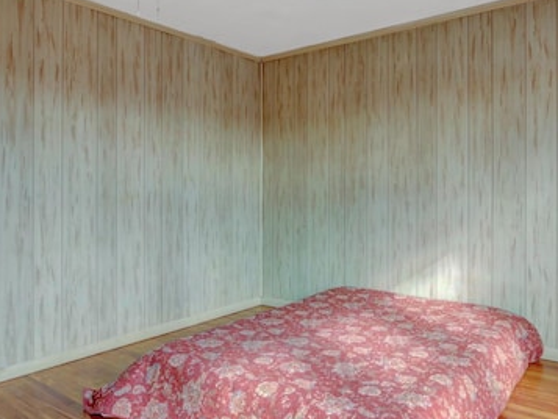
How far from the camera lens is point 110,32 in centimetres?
350

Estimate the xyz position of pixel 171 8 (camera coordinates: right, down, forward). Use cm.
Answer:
(-80, -149, 343)

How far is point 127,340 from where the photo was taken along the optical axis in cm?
365

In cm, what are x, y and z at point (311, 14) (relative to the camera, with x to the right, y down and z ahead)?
(25, -150, 355)

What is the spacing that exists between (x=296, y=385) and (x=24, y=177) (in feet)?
7.28

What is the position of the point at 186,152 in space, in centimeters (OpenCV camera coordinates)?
(-80, -50, 410)

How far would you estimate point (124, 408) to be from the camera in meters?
2.44

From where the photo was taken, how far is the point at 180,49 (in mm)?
4026

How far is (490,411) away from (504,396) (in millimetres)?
248

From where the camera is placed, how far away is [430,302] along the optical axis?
136 inches

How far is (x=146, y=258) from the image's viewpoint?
380 centimetres

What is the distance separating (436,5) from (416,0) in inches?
7.4

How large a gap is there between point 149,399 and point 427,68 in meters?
3.06

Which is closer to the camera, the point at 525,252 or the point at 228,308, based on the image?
the point at 525,252

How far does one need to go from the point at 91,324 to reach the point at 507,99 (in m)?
3.41

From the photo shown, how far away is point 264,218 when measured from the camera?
4830 millimetres

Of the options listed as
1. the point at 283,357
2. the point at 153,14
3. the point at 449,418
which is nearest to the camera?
the point at 449,418

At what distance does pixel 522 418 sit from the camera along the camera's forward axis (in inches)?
95.3

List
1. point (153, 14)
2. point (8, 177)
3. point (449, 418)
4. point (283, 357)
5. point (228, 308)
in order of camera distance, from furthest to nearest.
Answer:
point (228, 308)
point (153, 14)
point (8, 177)
point (283, 357)
point (449, 418)

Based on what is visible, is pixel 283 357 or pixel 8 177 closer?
pixel 283 357

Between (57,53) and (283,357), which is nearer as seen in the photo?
(283,357)

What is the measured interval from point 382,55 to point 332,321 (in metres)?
2.30

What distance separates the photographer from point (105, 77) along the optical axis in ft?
11.4
